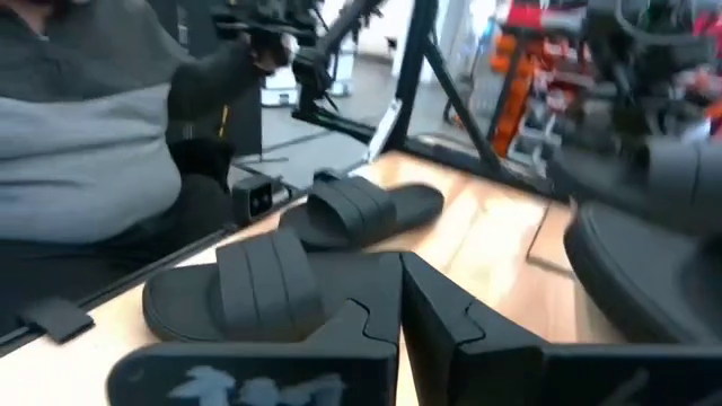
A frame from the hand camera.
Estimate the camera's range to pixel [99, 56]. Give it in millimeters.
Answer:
543 mm
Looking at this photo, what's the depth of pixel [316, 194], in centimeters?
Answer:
43.6 cm
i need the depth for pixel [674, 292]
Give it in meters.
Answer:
0.129 m
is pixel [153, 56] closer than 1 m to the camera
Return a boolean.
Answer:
true
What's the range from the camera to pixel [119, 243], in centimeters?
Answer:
66.3 cm
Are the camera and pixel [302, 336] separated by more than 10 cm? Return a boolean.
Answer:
true
